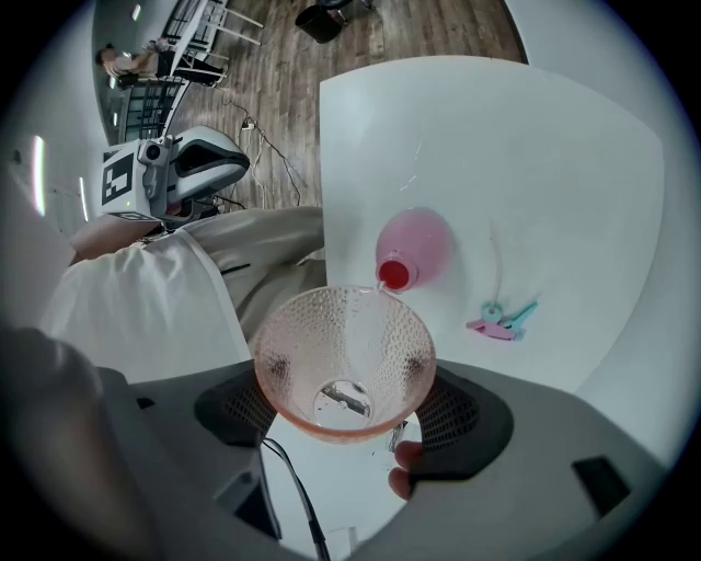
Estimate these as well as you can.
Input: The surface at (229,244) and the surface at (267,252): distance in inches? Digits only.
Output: 3.4
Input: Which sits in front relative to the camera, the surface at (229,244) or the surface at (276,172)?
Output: surface at (229,244)
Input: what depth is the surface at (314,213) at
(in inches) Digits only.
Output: 20.2
